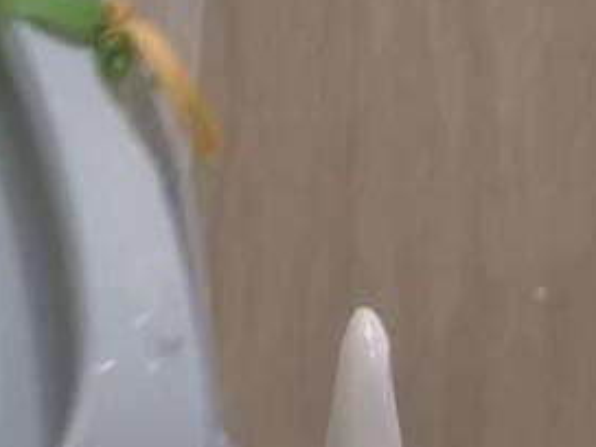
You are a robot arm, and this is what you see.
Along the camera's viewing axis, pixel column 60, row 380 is 15.2 inches out.
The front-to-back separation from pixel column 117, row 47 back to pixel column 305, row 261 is 14.1 inches.
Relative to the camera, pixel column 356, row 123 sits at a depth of 32.7 inches.
